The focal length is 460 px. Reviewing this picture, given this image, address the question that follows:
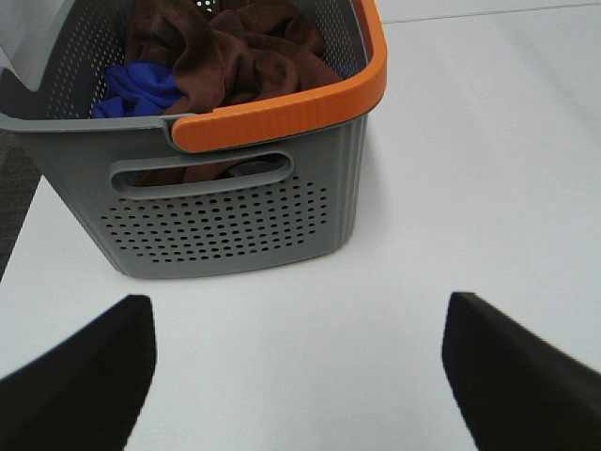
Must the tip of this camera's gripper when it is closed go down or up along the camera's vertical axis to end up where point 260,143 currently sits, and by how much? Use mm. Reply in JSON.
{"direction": "up", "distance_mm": 71}

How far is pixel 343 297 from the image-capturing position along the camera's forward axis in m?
0.401

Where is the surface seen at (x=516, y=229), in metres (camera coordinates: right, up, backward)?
(0.204, -0.023, -0.438)

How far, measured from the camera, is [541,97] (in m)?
0.564

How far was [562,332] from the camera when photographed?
0.371 m

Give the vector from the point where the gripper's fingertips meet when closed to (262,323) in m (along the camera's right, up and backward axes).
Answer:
(-0.030, -0.068, -0.268)

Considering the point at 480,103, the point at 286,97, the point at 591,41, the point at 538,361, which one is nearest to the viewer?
the point at 538,361

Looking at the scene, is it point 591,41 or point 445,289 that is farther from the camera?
point 591,41

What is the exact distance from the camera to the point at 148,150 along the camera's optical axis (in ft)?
0.947

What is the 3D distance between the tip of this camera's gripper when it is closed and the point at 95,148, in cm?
21.8

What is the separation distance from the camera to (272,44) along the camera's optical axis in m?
0.521

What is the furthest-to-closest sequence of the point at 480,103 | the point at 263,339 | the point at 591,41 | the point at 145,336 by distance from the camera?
the point at 591,41 → the point at 480,103 → the point at 263,339 → the point at 145,336

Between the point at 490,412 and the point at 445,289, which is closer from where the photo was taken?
the point at 490,412

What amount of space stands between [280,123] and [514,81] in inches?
16.96

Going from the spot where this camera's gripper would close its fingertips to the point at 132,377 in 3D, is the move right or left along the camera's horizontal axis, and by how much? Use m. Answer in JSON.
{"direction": "left", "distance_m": 0.037}

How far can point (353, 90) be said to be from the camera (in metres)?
0.279

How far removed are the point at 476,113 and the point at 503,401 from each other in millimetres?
511

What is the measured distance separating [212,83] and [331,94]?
0.187 meters

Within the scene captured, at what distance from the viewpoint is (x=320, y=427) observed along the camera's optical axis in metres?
0.334

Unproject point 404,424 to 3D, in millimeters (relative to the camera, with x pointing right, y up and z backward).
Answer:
(75, -156, -333)

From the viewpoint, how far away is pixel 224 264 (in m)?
0.402

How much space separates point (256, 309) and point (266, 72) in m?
0.246

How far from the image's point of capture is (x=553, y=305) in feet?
1.267

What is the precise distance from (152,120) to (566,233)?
0.377 m

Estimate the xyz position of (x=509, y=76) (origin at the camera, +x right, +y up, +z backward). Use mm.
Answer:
(268, 163, -595)

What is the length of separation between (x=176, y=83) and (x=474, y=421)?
1.376ft

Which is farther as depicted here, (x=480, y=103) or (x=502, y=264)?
(x=480, y=103)
